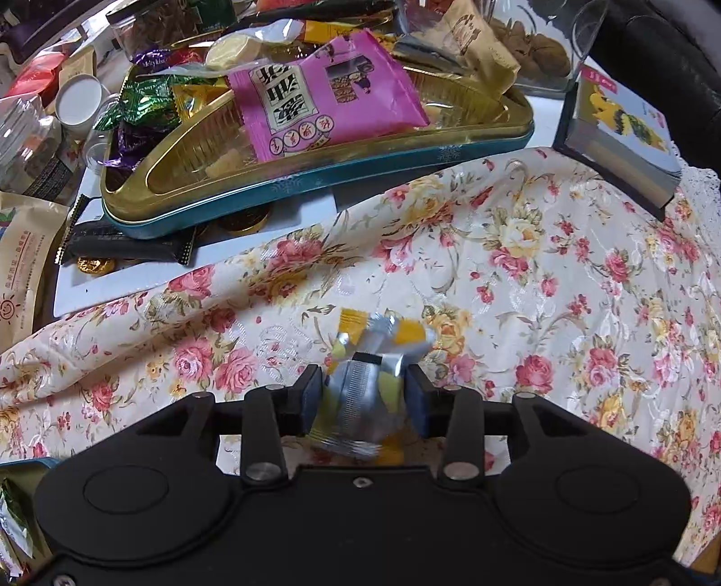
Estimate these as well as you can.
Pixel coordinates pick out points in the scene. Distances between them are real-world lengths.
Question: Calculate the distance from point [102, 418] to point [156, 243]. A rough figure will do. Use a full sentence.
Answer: A straight line from point [102, 418] to point [156, 243] would be 12 centimetres long.

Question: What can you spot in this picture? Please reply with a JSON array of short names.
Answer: ["black gripper", "small wrapped packet", "floral tablecloth", "gold tray", "pink snack packet", "assorted wrapped sweets", "clear plastic containers", "brown paper-like bag", "black wrapped packet", "gold-wrapped round items", "boxy item with a yellow picture on top"]

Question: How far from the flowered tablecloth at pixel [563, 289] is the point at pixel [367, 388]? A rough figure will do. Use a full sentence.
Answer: From the point at pixel [367, 388] to the flowered tablecloth at pixel [563, 289] it is 14 centimetres.

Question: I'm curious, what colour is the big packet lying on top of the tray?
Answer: The big packet is a bright pinkish purple.

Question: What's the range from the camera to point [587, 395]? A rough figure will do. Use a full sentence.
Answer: Looking through the camera, point [587, 395] is about 16 centimetres away.

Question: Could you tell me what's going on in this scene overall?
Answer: A black two-fingered gripper is reaching over a table covered with a rose-patterned cloth, with a small shiny wrapped packet between its fingers. Beyond it sits a tray piled with packaged snacks, surrounded by bags, containers and other wrapped treats.

